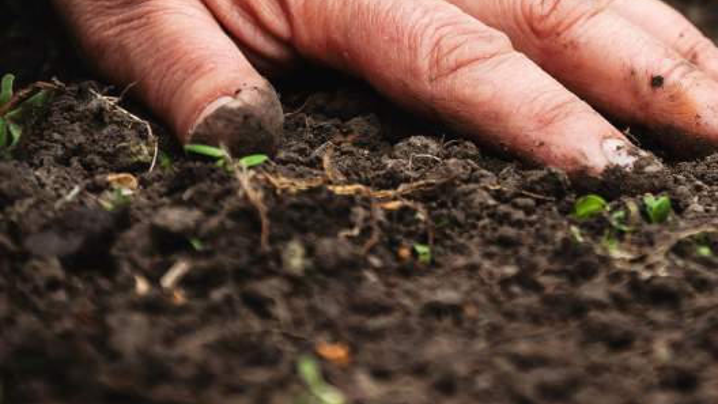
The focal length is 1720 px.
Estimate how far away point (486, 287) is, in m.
0.389
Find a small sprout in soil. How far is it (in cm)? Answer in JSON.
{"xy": [225, 157], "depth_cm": 41.0}
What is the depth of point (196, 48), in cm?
44.0
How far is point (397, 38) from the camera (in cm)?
44.6
